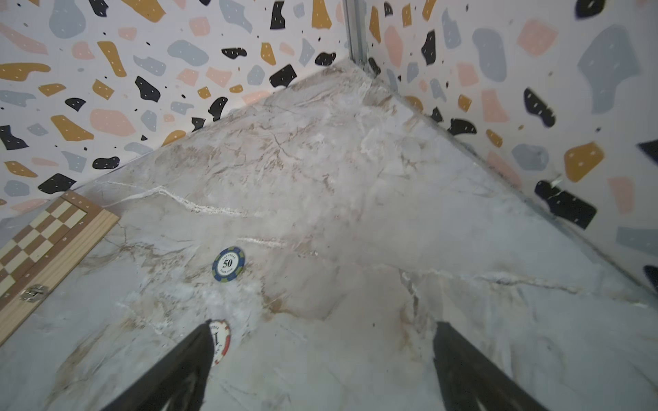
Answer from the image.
**Right or left: which way to slide the gripper toward the wooden folding chessboard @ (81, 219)?**
Left

**Along the tool's pointing axis, how far past the tip is the wooden folding chessboard in cm?**
22.3 cm

